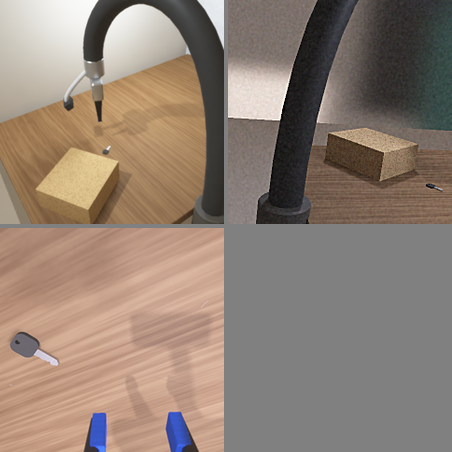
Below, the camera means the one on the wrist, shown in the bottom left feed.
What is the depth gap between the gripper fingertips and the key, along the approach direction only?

Estimated 7.8 centimetres.

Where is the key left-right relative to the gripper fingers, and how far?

7.9 centimetres left or so.

